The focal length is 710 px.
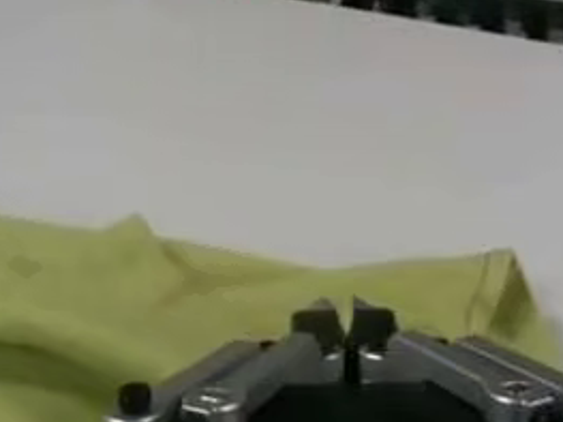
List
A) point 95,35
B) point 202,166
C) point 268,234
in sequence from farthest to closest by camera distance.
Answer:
point 95,35, point 202,166, point 268,234

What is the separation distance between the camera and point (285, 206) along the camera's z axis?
0.356 m

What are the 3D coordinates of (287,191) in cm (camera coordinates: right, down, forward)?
(0.4, -1.0, 36.7)

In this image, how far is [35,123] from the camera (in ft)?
1.317

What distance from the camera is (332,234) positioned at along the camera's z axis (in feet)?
1.113

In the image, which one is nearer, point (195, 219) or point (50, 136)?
point (195, 219)

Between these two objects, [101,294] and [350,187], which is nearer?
[101,294]

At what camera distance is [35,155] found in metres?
0.375

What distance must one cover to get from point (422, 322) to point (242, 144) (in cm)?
15.9

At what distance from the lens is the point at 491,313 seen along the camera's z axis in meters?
0.289

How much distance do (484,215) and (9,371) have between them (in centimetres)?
23.2

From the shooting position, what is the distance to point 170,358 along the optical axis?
0.271 m

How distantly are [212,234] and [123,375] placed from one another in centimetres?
9.0

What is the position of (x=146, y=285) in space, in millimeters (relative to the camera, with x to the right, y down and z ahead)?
(-55, 31, 300)

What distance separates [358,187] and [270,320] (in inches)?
4.28

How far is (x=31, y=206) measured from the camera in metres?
0.341

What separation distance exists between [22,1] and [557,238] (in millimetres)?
422

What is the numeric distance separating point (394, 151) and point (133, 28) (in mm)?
226

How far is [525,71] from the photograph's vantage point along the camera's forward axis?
514 millimetres

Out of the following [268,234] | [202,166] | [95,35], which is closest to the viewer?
[268,234]

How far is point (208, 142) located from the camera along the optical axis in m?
0.399

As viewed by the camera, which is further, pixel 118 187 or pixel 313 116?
pixel 313 116

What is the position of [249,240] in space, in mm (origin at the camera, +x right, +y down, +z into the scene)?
(-14, 13, 332)
